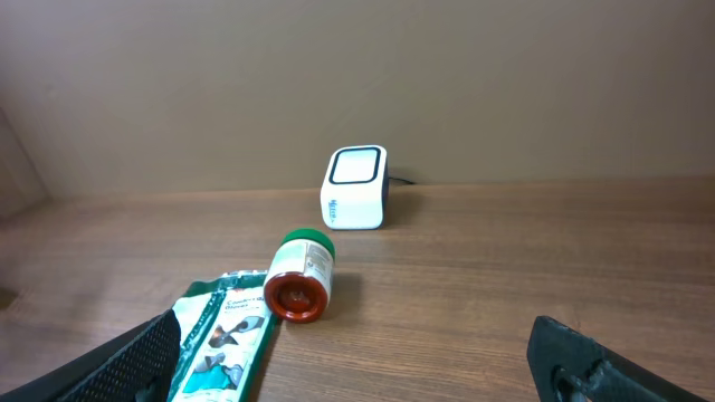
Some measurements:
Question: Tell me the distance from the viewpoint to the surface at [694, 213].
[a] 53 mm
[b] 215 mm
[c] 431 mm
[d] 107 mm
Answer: [c] 431 mm

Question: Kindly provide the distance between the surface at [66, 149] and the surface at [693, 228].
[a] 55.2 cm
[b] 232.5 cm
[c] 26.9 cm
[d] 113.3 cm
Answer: [d] 113.3 cm

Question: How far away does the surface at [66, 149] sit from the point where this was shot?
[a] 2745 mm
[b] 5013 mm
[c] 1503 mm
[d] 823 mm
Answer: [d] 823 mm

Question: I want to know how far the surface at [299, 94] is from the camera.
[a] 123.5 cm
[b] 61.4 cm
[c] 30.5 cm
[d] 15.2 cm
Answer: [b] 61.4 cm

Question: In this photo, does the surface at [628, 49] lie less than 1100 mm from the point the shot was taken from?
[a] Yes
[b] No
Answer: [a] Yes

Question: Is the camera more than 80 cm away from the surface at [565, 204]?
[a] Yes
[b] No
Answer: [b] No

